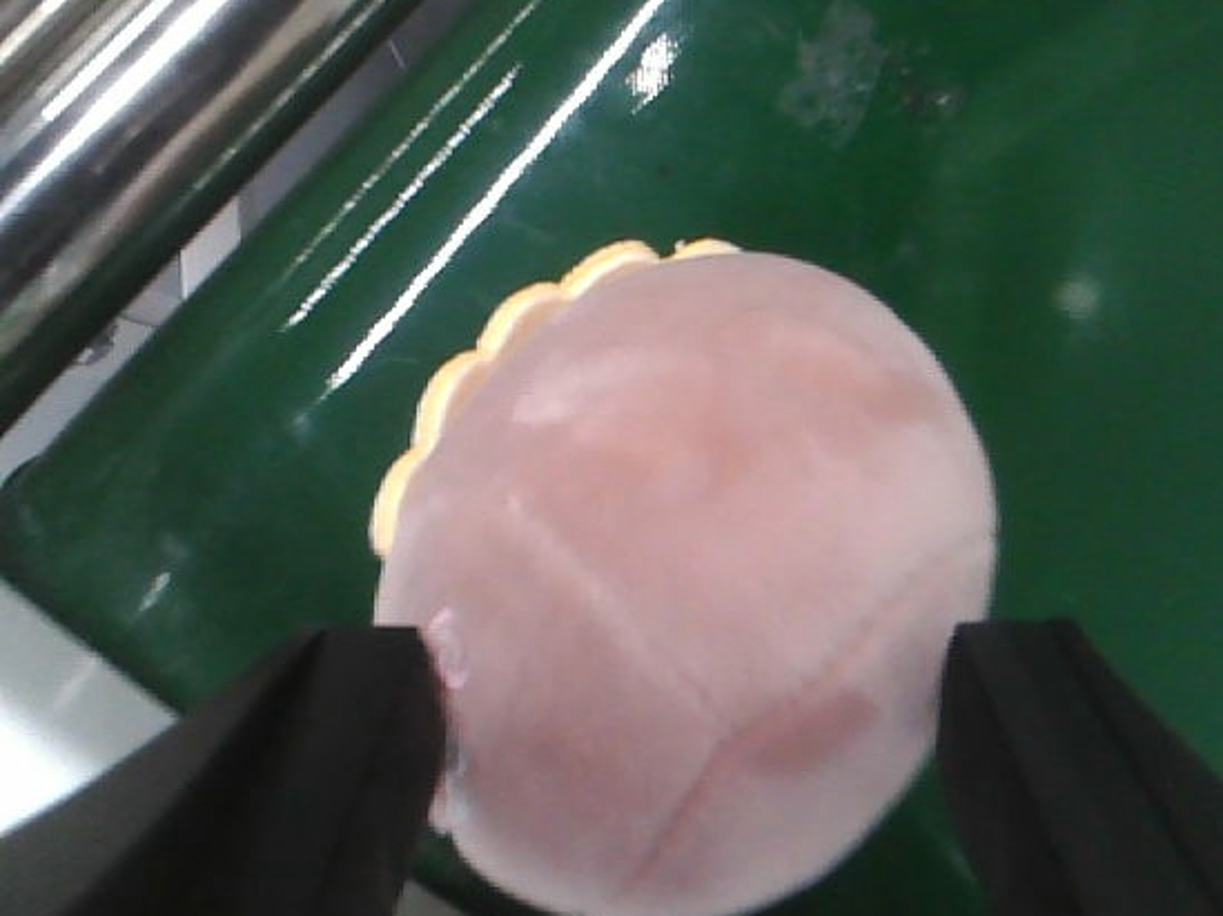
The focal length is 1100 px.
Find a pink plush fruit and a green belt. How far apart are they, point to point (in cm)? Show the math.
Pink plush fruit: pixel (693, 605), depth: about 10.9 cm
Green belt: pixel (1114, 268), depth: about 25.3 cm
Difference across the image: about 11.1 cm
Depth difference = 25.3 - 10.9 = 14.4 cm
Straight-line distance = sqrt(difference across the image^2 + depth difference^2) = sqrt(11.1^2 + 14.4^2) = 18.2 cm
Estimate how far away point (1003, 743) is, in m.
0.093
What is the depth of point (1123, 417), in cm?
24.7
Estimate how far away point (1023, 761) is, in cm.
8.9
